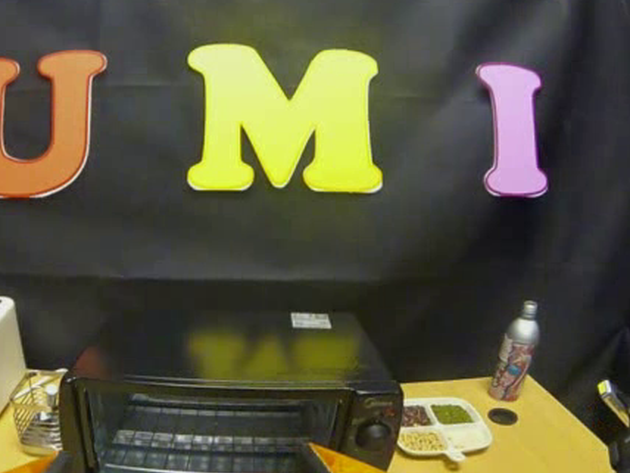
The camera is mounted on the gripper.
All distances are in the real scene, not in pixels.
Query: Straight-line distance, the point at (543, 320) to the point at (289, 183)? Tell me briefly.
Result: 0.636 m
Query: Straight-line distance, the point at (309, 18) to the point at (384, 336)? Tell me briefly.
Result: 0.659 m
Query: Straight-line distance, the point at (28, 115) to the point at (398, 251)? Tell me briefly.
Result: 0.696 m
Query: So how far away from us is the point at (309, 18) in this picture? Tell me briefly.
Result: Maybe 0.755 m.
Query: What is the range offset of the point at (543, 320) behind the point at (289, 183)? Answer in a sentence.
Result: I'd say 0.137 m.
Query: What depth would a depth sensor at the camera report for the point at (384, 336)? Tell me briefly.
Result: Approximately 0.851 m.
